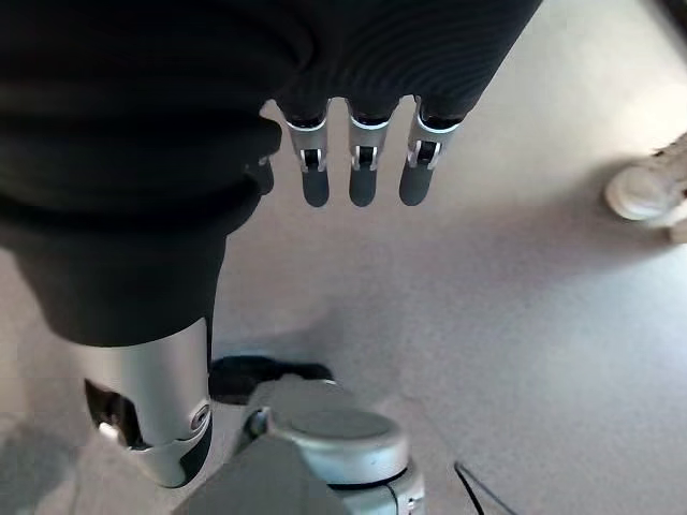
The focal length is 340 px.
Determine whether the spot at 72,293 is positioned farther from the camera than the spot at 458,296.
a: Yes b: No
b
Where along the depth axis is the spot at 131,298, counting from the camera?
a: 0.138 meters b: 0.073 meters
b
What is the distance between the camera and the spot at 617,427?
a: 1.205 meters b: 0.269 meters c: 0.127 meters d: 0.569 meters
d
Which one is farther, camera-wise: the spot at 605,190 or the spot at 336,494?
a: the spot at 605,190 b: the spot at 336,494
a
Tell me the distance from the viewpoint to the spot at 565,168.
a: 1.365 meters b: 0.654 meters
b
